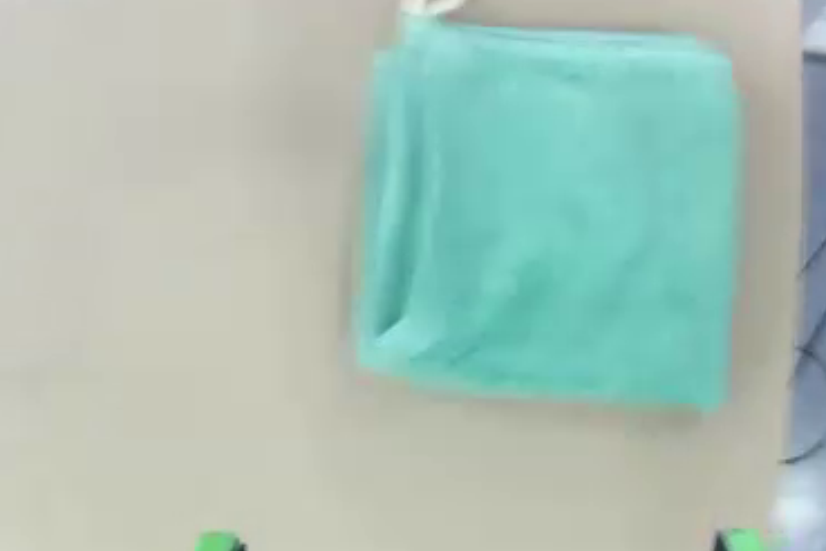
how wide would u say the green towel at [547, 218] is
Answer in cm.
It's about 18.1 centimetres across.
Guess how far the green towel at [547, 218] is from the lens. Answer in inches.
I'd estimate 14.2 inches.
